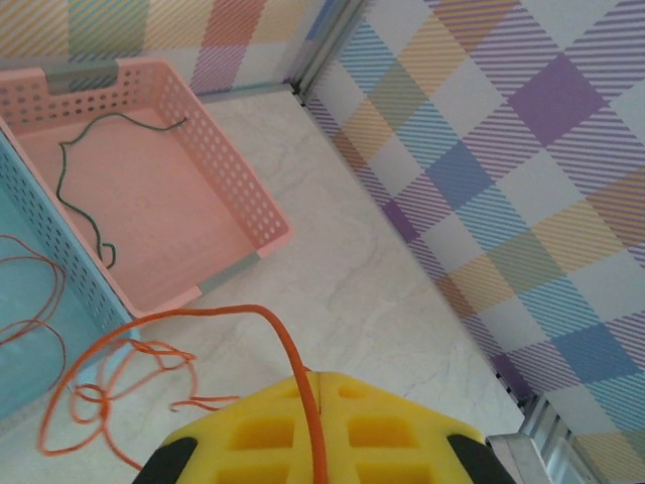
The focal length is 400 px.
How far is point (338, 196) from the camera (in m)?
0.669
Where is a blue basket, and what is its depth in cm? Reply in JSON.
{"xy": [91, 312], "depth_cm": 39.1}
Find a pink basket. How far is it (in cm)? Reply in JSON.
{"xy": [186, 214], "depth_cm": 51.0}
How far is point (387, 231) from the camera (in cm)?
69.1
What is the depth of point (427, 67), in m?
0.627
